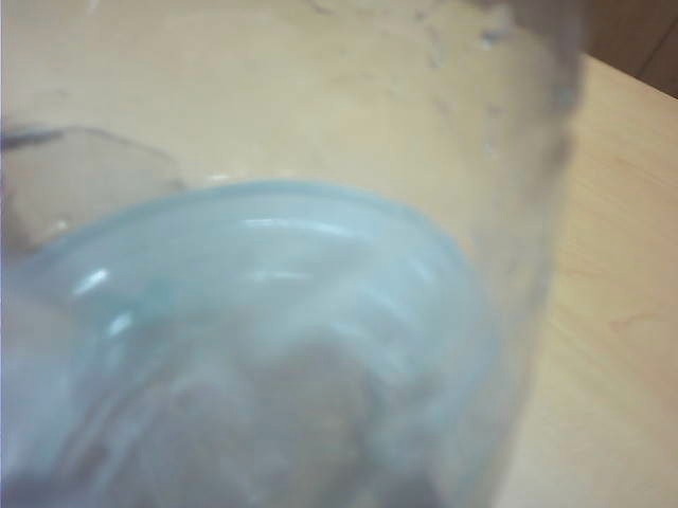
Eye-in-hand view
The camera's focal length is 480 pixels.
**Which one is less deep in the scene, the surface at (543,94) or the surface at (608,297)?**
The surface at (608,297).

**Estimate the distance from the camera to the surface at (484,477).**
22.9 cm.

**How far is the surface at (543,94) to the surface at (608,297)?**
27.5 cm.

**What is the depth value of the surface at (645,279)?**
34.7 cm.

**Let me know the depth of the surface at (618,388).**
27.9 cm.

**Kindly provide the distance between the surface at (618,388) and the surface at (645,279).**
10.7 cm.

